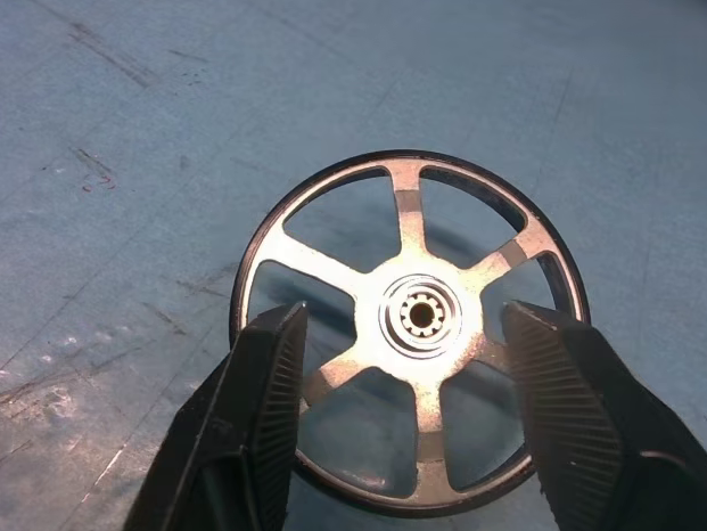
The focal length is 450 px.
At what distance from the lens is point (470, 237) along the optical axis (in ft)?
0.507

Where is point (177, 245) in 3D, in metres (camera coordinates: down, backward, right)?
(-0.006, -0.136, -0.053)

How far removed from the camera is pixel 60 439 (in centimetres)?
10.5

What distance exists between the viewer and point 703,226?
0.177 m

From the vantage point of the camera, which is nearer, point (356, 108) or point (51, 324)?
point (51, 324)

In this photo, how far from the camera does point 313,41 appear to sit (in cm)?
19.6

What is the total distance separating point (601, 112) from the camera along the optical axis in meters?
0.204

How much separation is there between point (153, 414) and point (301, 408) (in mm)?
39

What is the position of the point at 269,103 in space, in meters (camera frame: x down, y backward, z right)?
(-0.062, -0.173, -0.032)

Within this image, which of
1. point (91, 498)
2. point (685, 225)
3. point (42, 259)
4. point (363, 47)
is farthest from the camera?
point (363, 47)

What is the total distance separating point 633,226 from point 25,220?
207mm

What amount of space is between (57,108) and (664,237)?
0.738 ft

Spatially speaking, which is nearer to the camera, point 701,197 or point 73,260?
point 73,260

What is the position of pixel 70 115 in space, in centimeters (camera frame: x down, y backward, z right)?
(-5.2, -15.4, -9.7)

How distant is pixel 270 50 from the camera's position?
18.8 cm

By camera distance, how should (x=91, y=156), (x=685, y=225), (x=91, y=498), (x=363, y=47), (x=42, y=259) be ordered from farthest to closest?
(x=363, y=47) → (x=685, y=225) → (x=91, y=156) → (x=42, y=259) → (x=91, y=498)

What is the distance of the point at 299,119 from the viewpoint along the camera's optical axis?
0.171 meters

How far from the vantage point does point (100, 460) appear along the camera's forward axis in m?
0.104

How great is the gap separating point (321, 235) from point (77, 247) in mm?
72

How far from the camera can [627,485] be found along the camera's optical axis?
0.061m

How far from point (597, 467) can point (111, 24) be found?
217 mm

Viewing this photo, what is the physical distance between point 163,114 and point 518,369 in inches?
5.67

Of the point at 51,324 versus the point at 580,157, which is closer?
the point at 51,324
